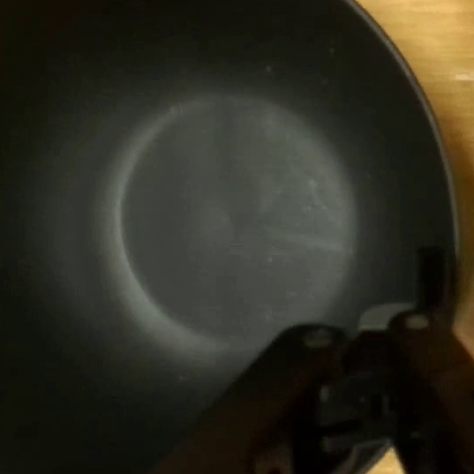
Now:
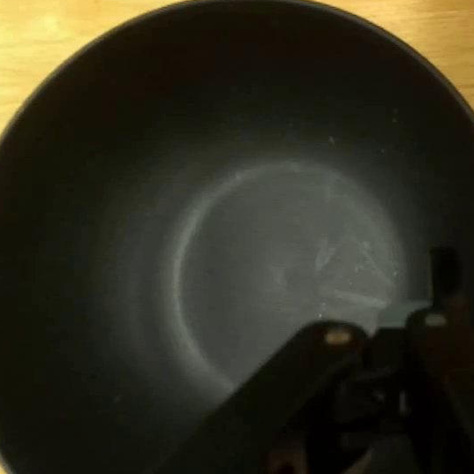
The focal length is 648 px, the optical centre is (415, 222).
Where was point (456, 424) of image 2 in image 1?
on the gripper
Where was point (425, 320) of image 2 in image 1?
on the gripper
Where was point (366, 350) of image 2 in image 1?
on the gripper
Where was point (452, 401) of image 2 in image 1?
on the gripper
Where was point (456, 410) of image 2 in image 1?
on the gripper
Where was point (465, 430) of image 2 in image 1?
on the gripper
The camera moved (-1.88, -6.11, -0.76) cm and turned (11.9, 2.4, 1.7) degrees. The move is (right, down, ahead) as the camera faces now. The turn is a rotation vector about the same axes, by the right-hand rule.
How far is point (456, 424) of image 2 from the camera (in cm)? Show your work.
In image 1: it moves with the camera, so can't triangulate
Estimated depth: about 9.1 cm
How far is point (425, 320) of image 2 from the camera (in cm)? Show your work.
In image 1: it moves with the camera, so can't triangulate
Estimated depth: about 12.6 cm
